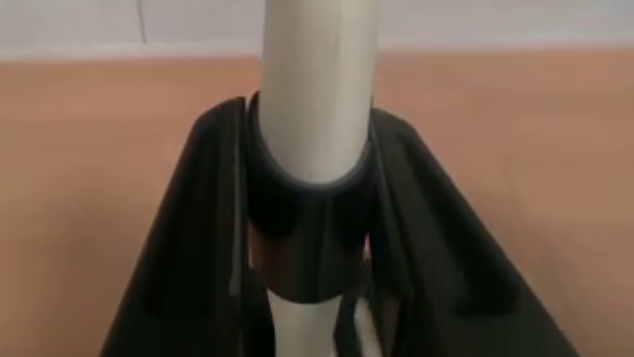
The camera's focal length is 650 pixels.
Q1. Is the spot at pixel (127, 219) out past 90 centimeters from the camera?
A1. nope

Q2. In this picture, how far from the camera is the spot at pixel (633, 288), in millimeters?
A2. approx. 501 millimeters

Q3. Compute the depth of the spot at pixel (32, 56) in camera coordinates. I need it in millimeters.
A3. approx. 616 millimeters

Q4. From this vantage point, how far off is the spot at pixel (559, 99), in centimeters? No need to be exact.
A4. approx. 66 centimeters

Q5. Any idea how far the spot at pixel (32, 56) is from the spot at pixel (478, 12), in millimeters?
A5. approx. 472 millimeters

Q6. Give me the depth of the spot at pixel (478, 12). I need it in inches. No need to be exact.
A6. approx. 28 inches

